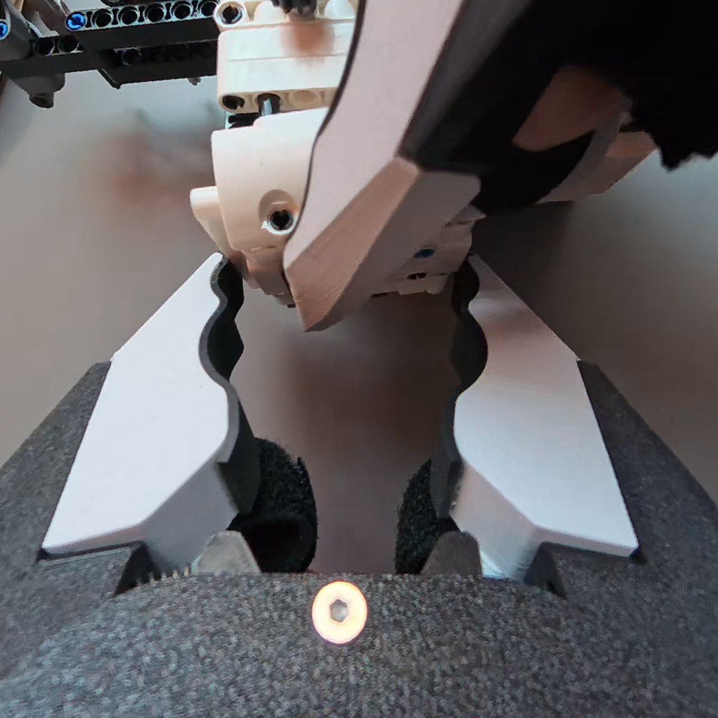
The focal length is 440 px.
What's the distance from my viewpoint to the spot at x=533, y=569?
0.069 metres
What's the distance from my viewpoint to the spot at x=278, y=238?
0.092 metres
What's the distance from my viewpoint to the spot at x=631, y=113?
0.074 metres
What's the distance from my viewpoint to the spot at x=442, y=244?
0.107 metres
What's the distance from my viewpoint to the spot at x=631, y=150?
0.108 metres
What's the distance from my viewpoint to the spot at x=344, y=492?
0.173 metres
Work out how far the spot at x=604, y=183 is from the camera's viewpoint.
0.124 metres
